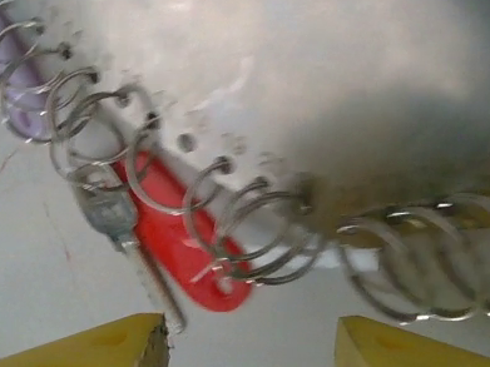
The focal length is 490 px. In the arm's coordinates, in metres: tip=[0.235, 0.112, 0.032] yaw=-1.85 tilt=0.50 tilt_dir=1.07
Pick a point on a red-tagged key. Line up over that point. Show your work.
Red-tagged key: pixel (182, 227)
Spot straight below the gripper: (294, 282)
Offset right in the picture: about -0.030 m
Offset up in the picture: about 0.007 m
Picture right, in the arm's axes = (cos(yaw), sin(yaw)) = (cos(-1.85), sin(-1.85)) = (-0.276, -0.961)
Picture up, in the arm's axes = (-sin(yaw), cos(yaw)) = (0.961, -0.276)
Move = offset right * picture right + offset up * picture up = -0.030 * (-0.276, -0.961) + 0.007 * (0.961, -0.276) = (0.015, 0.027) m
Goal = tip + move = (0.235, 0.112) + (0.015, 0.027) = (0.250, 0.139) m
Distance to move = sqrt(0.015^2 + 0.027^2) = 0.031 m
Already lined up (within 0.02 m)? 0.031 >= 0.02, so no
